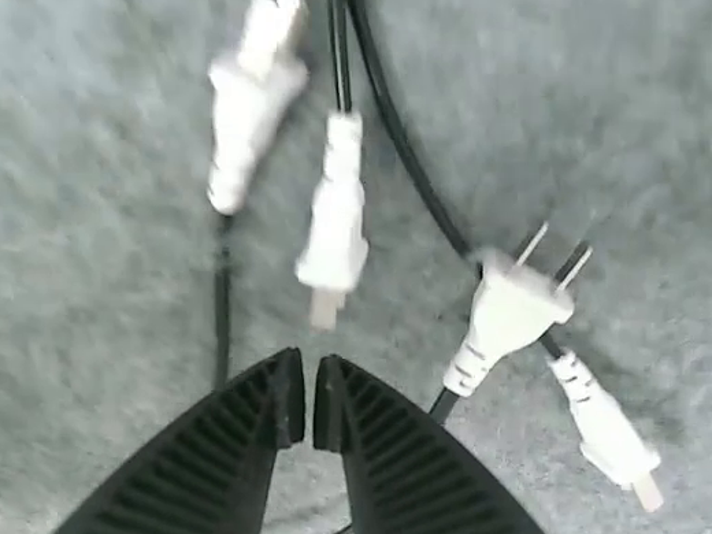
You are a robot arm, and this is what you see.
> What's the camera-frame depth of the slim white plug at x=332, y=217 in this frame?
around 15 cm
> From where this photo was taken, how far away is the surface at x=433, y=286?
around 18 cm
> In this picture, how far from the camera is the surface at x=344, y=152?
around 15 cm
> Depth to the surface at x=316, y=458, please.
around 21 cm
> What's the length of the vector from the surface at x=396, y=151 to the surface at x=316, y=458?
around 11 cm
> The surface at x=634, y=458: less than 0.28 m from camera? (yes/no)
yes
